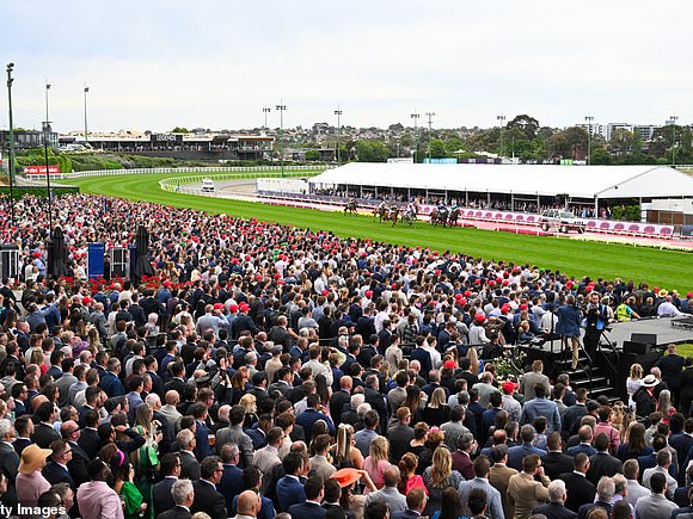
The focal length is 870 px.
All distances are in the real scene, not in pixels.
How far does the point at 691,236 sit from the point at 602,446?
123 feet

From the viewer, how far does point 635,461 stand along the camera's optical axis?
823 cm

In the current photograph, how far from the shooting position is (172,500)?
25.0ft

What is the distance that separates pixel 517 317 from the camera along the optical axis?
18.3 m

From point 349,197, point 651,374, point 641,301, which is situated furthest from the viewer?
point 349,197

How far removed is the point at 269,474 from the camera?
855cm

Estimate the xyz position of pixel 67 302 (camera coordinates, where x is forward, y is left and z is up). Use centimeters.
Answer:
(1769, 571, -88)

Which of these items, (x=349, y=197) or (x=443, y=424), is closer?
(x=443, y=424)

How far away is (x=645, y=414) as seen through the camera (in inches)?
501

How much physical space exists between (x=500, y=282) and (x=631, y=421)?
1170cm

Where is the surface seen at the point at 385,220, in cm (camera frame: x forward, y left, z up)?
(5692, -254, 258)

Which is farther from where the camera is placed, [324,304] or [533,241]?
[533,241]

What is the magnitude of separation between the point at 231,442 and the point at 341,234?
39.9m

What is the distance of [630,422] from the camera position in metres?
10.2

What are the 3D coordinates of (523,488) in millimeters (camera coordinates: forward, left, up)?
(7957, -1620, -2095)

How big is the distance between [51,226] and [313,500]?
31.7 metres

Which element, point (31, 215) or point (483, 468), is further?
point (31, 215)

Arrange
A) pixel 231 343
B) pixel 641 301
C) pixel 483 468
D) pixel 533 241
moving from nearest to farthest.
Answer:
pixel 483 468
pixel 231 343
pixel 641 301
pixel 533 241

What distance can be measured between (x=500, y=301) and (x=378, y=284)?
3.33 metres

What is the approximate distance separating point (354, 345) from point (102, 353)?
368cm

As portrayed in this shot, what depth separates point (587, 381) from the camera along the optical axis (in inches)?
654

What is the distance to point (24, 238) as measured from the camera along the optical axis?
3240 centimetres

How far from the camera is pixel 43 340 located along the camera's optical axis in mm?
12379
